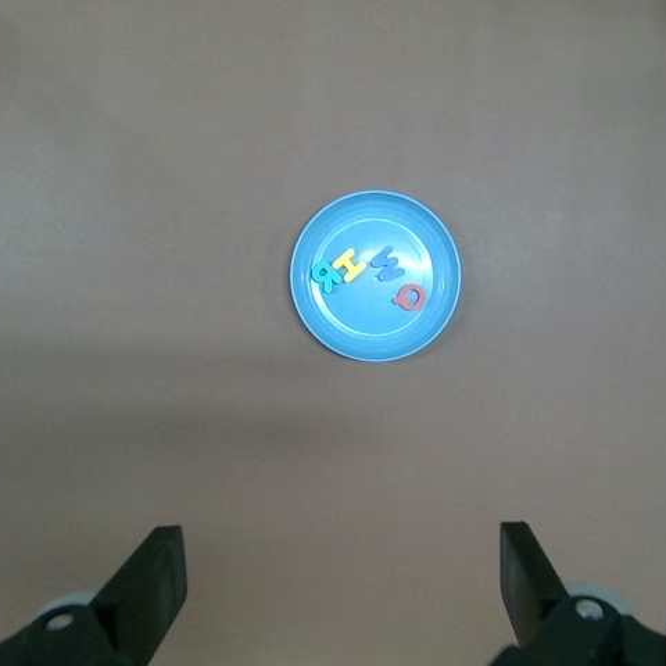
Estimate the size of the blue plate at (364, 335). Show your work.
Actual span ~ 20.0 cm
Edges: (289, 276), (461, 276)
Apparent span = 461 - 289 = 172 px
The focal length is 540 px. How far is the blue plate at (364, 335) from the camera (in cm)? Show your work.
Distance = focal length * actual span / apparent span = 540 * 20.0 / 172 = 62.8 cm
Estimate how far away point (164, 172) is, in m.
0.628
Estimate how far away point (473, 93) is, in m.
0.628
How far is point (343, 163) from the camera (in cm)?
63.2
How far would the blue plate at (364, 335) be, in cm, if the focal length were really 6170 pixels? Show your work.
Distance = focal length * actual span / apparent span = 6170 * 20.0 / 172 = 717.4 cm
